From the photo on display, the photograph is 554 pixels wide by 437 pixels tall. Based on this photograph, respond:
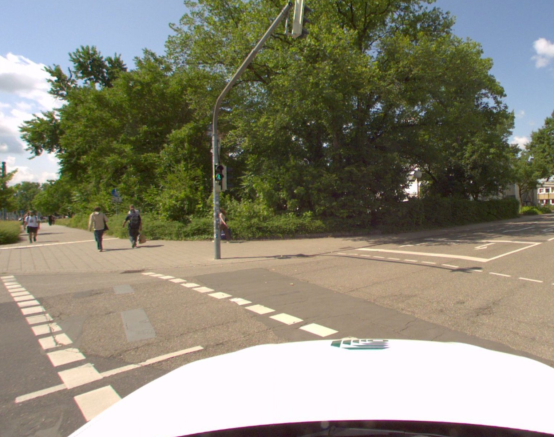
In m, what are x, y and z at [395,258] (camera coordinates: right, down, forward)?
(3.54, 1.19, 10.04)

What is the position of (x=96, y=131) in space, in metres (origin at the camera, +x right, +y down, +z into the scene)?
(-11.16, -5.57, 25.71)

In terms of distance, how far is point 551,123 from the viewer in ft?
160

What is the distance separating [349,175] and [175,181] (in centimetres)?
907

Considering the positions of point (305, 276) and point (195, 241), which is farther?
point (195, 241)

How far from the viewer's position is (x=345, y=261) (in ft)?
33.2

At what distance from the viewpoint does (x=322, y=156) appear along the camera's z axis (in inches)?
830

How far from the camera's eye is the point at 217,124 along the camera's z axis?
12.6 meters

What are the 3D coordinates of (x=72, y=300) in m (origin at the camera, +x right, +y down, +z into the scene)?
(-3.39, 1.38, 7.13)

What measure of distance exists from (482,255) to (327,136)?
14883mm

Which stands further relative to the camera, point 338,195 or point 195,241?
point 338,195

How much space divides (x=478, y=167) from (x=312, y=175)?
1622 cm

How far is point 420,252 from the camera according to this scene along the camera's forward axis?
1097cm

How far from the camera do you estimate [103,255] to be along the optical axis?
14878mm

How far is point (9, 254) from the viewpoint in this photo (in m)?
17.1

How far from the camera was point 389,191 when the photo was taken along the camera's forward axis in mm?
19269

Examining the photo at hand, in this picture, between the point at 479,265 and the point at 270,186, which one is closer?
the point at 479,265

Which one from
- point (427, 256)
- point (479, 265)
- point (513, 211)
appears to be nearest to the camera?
point (479, 265)

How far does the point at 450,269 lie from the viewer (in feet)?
25.2

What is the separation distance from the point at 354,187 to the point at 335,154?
2.24 m

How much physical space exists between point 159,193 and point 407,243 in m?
14.7

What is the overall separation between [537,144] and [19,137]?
69.3 m

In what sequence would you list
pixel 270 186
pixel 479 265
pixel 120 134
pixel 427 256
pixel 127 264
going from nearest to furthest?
pixel 479 265 → pixel 427 256 → pixel 127 264 → pixel 270 186 → pixel 120 134
